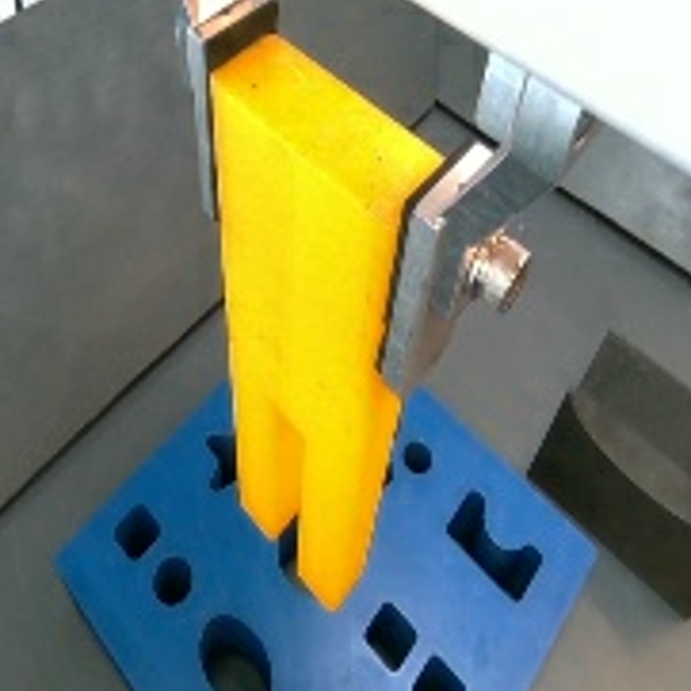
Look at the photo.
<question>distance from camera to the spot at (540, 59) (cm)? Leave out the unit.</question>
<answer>7.8</answer>
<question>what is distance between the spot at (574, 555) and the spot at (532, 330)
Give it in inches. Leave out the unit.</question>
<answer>7.3</answer>
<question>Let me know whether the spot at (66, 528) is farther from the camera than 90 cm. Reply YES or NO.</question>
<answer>NO</answer>
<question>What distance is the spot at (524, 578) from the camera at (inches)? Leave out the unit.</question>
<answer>14.7</answer>
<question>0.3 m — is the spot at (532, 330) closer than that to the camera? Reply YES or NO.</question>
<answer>NO</answer>
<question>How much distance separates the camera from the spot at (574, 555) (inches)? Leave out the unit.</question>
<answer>14.2</answer>
